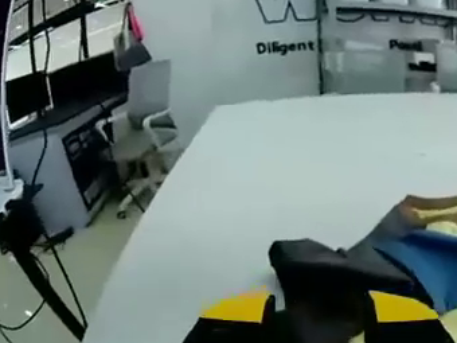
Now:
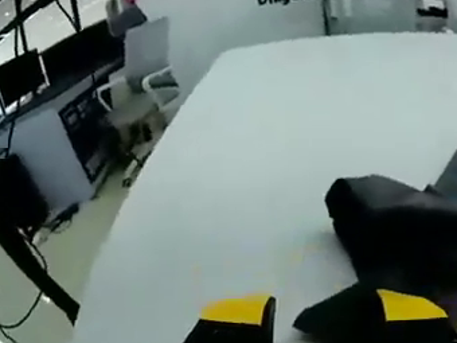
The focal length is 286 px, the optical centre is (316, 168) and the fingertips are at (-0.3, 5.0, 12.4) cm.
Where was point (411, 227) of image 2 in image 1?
[323, 277]
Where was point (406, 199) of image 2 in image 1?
[317, 257]
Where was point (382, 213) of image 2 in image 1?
[303, 266]
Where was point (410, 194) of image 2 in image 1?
[323, 254]
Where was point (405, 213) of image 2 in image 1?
[319, 267]
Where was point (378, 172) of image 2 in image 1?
[310, 236]
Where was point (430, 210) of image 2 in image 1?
[337, 266]
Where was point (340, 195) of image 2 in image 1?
[277, 251]
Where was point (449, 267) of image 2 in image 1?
[350, 309]
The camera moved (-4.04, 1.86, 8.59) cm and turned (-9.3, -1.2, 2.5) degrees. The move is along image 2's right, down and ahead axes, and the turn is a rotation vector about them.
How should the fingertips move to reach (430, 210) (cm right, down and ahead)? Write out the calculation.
In image 1: (337, 266)
Lens distortion: too large to triangulate
Depth by eye ≈ 13.6 cm
Right of the camera ≈ 5.8 cm
Down from the camera ≈ 2.1 cm
From the fingertips = (right, down, depth) - fingertips = (5.8, 2.1, 13.6) - (-0.3, 5.0, 12.4) = (6.1, -2.9, 1.2) cm
Would the fingertips close on that exact spot? no
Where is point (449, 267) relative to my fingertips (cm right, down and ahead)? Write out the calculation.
In image 1: (350, 309)
Lens distortion: too large to triangulate
Depth by eye ≈ 13.4 cm
Right of the camera ≈ 7.1 cm
Down from the camera ≈ 5.2 cm
From the fingertips = (right, down, depth) - fingertips = (7.1, 5.2, 13.4) - (-0.3, 5.0, 12.4) = (7.4, 0.2, 1.0) cm
Would the fingertips close on that exact spot? no
